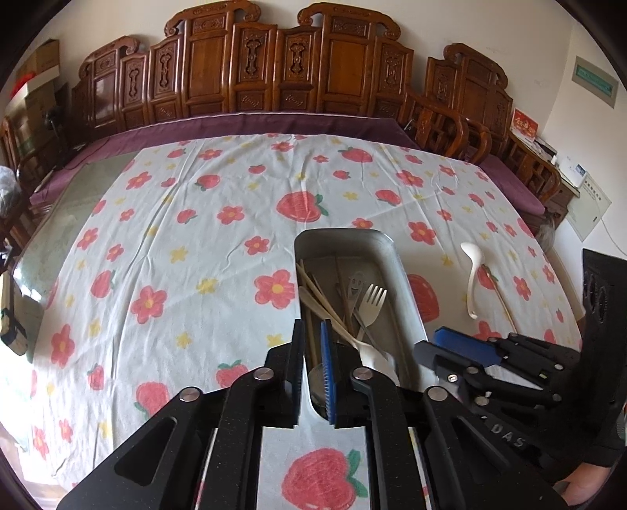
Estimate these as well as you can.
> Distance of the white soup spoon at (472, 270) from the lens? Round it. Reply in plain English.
I'd say 34cm.
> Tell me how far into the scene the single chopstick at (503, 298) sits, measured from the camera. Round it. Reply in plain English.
Estimated at 31cm.
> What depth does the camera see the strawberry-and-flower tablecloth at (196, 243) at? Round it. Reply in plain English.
The strawberry-and-flower tablecloth at (196, 243) sits about 32cm away.
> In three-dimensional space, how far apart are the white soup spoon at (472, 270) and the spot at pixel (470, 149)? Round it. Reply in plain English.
About 76cm.
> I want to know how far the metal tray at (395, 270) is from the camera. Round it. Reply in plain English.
Estimated at 27cm.
